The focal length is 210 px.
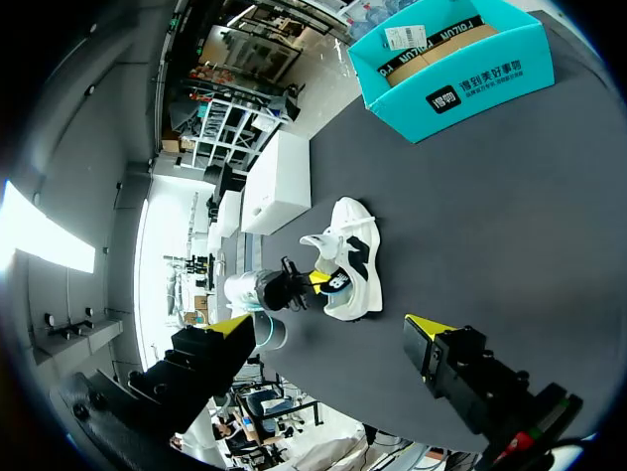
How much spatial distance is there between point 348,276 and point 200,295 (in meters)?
4.465

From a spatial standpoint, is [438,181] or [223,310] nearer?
[438,181]

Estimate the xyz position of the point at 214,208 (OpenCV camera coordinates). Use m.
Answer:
(-1.948, -0.543, 3.760)

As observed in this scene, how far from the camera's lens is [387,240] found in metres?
0.437

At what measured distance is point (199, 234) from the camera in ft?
12.081

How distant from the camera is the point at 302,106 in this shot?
9.462ft

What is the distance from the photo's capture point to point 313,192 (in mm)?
718

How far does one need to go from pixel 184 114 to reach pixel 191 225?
82.59 inches

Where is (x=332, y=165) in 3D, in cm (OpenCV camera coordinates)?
(6.0, -22.5, 64.1)

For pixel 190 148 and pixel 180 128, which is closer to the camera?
pixel 180 128

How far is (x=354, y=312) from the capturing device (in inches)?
16.02

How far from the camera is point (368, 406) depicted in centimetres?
38.6

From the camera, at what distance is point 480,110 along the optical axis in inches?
9.82

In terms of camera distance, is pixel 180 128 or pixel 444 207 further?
pixel 180 128

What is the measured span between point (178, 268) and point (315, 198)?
1449mm

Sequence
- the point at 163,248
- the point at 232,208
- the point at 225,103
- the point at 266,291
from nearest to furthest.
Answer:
the point at 266,291, the point at 232,208, the point at 225,103, the point at 163,248

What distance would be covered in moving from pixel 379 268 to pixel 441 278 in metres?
0.151

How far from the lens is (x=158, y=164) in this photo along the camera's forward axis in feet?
12.911

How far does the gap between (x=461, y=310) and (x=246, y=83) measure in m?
3.839

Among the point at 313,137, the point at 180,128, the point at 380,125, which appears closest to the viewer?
the point at 380,125

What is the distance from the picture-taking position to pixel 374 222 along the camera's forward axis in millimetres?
458

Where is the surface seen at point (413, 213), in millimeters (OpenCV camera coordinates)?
(202, -47, 388)

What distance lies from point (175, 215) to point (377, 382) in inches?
198.63
